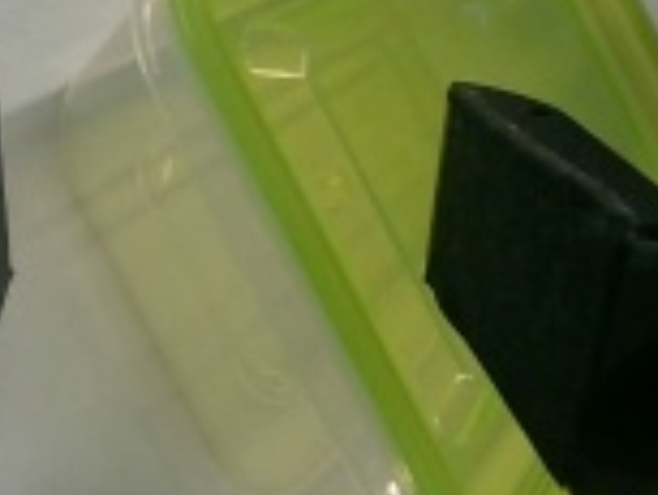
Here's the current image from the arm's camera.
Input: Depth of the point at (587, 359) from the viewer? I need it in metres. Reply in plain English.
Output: The point at (587, 359) has a depth from the camera of 0.086 metres.
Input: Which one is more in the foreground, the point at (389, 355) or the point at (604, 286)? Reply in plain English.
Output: Between the point at (389, 355) and the point at (604, 286), the one closer to the camera is the point at (604, 286).
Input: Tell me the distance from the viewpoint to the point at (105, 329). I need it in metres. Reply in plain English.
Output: The image puts the point at (105, 329) at a depth of 0.150 metres.
